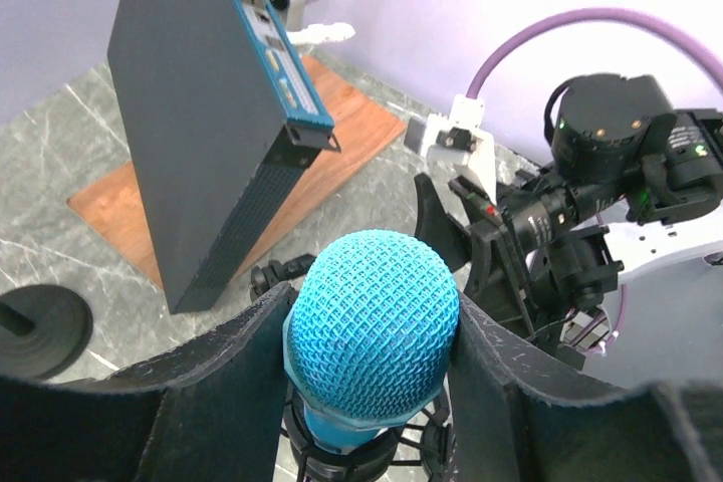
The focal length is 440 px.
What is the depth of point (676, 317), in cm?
66.0
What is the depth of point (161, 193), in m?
0.478
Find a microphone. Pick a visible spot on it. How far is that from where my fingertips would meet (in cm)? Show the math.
Where the fingertips would meet: pixel (372, 294), depth ≈ 14.9 cm
Microphone: pixel (372, 320), depth ≈ 11.0 cm
Forward = object depth − fingertip depth = 11.0 − 14.9 = -3.9 cm
Right of the fingertips ≈ 0.1 cm
Down from the fingertips ≈ 0.2 cm
Total distance = √(forward² + right² + down²) = √((-3.9)² + 0.1² + 0.2²) = 3.9 cm
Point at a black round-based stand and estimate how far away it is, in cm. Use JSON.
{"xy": [29, 331], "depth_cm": 44.2}
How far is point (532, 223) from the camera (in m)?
0.327
